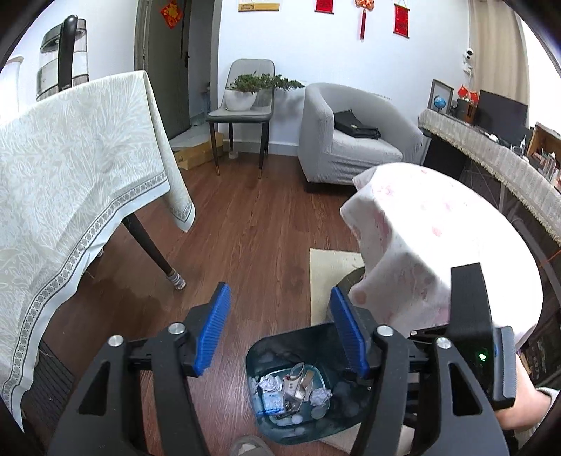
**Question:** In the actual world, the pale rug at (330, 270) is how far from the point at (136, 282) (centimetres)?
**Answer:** My estimate is 80.4 cm.

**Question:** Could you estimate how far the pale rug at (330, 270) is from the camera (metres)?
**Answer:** That's 0.857 m.

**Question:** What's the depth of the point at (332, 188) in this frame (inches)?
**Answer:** 53.8 in.

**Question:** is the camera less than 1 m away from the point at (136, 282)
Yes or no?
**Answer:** Yes.

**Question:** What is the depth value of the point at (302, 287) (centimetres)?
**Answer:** 78.9 cm from the camera.

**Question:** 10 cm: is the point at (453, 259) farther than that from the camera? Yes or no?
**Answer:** Yes.

